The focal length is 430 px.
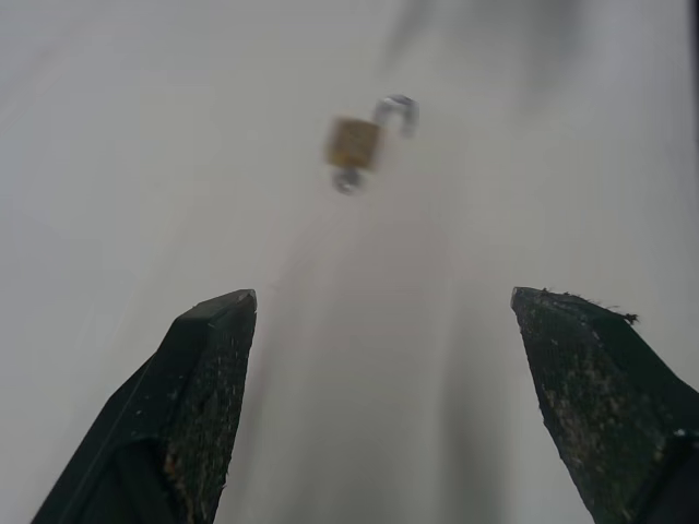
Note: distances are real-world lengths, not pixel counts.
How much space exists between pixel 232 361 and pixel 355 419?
0.072 metres

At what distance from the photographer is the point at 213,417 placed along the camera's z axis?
0.237 ft

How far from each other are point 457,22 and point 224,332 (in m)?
0.260

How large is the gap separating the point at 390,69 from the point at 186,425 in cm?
22.8

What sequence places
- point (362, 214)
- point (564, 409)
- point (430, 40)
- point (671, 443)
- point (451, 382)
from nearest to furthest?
point (671, 443) < point (564, 409) < point (451, 382) < point (362, 214) < point (430, 40)

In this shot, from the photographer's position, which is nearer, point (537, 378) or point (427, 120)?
point (537, 378)

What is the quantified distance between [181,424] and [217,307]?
28 millimetres

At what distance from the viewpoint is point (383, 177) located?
0.659 feet

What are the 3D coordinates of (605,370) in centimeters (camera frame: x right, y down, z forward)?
(4.0, 1.7, 6.7)

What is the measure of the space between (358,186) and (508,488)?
133mm

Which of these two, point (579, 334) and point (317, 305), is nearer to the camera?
point (579, 334)

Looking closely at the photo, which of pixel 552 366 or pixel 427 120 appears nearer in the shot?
pixel 552 366

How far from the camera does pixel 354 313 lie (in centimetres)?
16.6

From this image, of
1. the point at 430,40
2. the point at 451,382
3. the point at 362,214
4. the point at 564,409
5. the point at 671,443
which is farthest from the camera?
the point at 430,40

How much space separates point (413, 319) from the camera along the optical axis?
16.3 cm

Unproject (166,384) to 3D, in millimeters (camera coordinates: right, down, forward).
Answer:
(-27, 18, 64)

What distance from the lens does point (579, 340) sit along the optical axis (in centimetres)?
7.4

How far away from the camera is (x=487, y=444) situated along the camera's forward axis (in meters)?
0.137

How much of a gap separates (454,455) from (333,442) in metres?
0.039

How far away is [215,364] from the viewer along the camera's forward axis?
7.4 cm

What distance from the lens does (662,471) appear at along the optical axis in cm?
5.8

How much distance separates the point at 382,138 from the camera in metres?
0.213

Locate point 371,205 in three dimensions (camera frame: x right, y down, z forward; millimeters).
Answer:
(10, -26, 193)
